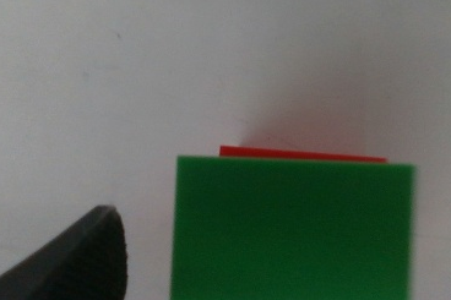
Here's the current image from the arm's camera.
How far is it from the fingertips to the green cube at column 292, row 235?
The gap is 0.4 centimeters.
